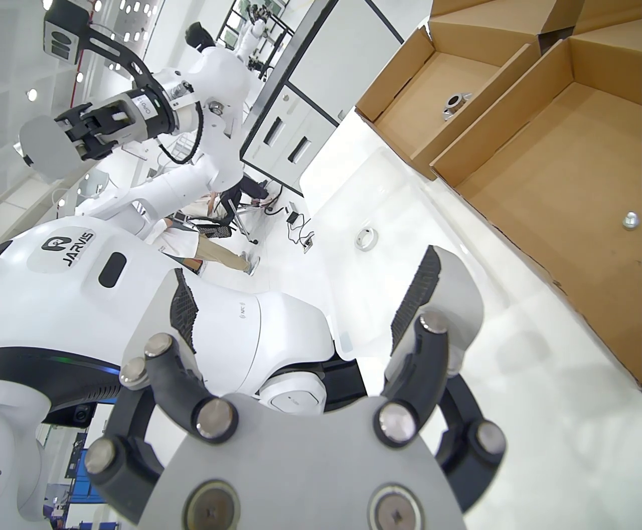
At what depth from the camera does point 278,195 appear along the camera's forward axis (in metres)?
2.870

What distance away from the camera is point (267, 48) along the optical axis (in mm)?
2679

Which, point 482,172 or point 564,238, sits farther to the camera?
point 482,172

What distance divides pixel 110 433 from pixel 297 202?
7.690ft

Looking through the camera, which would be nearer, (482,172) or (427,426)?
(427,426)

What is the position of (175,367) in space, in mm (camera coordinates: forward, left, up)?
(70, 40, -32)

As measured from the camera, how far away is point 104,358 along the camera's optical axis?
311 mm

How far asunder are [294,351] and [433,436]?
0.276 meters

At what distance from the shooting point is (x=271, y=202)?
9.859 feet

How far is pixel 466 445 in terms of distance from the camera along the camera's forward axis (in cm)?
6.1

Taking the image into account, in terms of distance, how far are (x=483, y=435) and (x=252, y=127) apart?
3.482 feet

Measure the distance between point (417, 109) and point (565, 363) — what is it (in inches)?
20.22

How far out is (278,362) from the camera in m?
0.464

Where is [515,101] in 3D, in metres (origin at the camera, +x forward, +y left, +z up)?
(0.284, -0.269, 0.203)

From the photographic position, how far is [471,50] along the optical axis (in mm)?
409

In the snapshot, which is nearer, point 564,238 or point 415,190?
point 564,238

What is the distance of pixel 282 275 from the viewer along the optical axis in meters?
2.181

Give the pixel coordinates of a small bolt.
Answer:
(630, 219)
